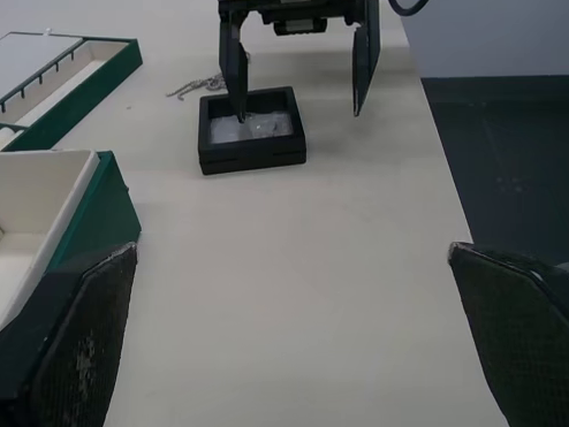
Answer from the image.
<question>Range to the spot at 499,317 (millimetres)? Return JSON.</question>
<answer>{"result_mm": 85}</answer>
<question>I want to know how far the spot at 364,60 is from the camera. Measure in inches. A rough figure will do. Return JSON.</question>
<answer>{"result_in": 11}</answer>
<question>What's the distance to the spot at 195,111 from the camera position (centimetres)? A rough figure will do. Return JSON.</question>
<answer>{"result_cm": 35}</answer>
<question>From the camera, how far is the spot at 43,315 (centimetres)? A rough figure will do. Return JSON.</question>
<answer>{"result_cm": 6}</answer>
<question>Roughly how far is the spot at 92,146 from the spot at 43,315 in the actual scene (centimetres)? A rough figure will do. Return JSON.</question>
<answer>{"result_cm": 30}</answer>
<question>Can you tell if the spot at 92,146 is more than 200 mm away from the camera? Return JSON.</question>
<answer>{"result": true}</answer>
